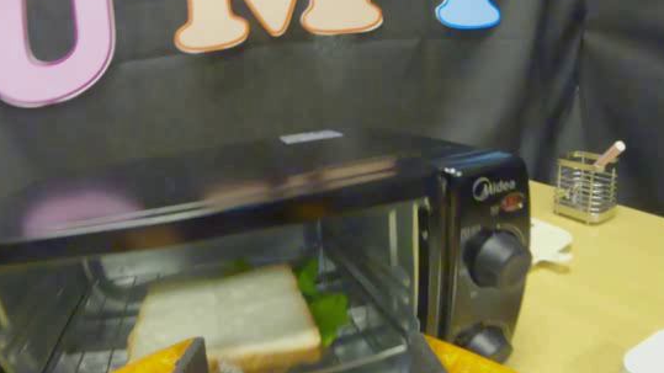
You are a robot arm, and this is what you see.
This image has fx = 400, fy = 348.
<question>ok so the surface at <648, 280> and the surface at <408, 200>, which one is further away from the camera in this shot</question>
<answer>the surface at <648, 280></answer>
<question>ok so the surface at <554, 277> and the surface at <382, 284>, which one is further away from the camera in this shot</question>
<answer>the surface at <554, 277></answer>
<question>ok so the surface at <179, 308> and the surface at <187, 147>, which one is further away from the camera in this shot</question>
<answer>the surface at <187, 147></answer>
